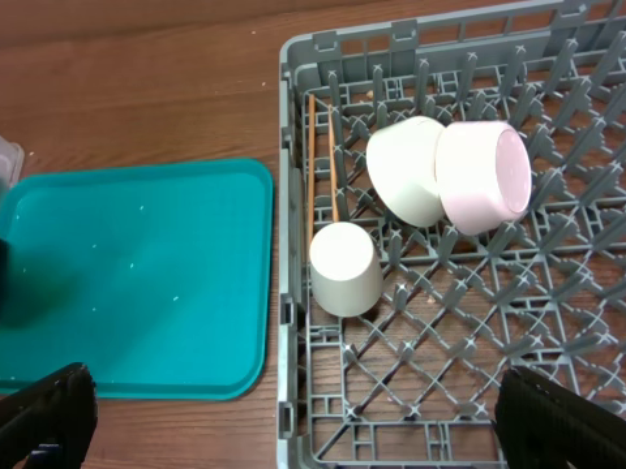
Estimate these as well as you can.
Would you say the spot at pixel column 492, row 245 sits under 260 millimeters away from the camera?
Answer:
No
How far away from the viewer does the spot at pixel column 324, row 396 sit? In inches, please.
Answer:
Approximately 17.1 inches.
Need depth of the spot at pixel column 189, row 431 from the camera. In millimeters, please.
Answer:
That's 456 millimeters.
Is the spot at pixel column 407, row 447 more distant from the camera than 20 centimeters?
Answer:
Yes
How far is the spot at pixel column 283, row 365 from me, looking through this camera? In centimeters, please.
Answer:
The camera is 36.7 centimeters from the spot at pixel column 283, row 365.
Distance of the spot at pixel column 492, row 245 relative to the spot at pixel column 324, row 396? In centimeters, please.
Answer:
It's about 23.6 centimeters.
